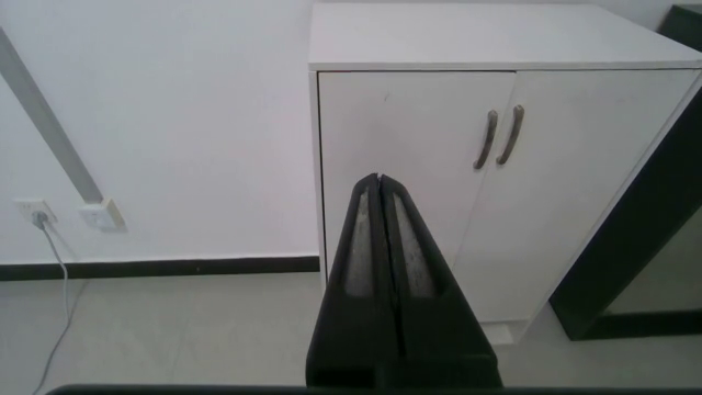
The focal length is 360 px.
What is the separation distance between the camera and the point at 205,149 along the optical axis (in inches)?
32.76

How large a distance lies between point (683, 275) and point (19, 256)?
1.786m

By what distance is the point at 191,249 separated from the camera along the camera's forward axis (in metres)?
1.059

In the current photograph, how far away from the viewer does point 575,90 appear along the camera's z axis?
1.550ft

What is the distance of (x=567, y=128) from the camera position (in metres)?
0.513

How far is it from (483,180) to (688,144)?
1.370ft

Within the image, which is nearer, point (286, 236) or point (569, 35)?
point (569, 35)

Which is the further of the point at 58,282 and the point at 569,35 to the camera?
the point at 58,282

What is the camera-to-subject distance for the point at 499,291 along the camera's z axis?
80.1 centimetres

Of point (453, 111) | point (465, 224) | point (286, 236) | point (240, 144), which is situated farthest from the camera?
point (286, 236)

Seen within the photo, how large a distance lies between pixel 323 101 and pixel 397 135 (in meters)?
0.116

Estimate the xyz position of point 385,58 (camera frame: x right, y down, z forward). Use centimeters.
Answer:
(4.5, -17.4, 43.2)

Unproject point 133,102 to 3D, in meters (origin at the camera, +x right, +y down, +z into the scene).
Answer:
(-0.452, -0.209, 0.746)

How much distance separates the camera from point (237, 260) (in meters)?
1.093

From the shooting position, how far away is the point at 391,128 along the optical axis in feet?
1.598

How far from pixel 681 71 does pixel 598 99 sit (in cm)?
10.5

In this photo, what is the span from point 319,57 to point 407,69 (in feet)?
0.351

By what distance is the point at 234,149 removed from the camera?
835 mm

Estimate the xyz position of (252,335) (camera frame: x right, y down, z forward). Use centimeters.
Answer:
(-26.9, 37.4, 100.1)

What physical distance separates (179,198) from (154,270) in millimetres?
325

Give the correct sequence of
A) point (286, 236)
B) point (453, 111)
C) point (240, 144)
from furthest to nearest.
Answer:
point (286, 236), point (240, 144), point (453, 111)

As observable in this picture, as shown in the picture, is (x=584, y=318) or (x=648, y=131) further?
(x=584, y=318)

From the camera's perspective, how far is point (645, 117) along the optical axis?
512mm
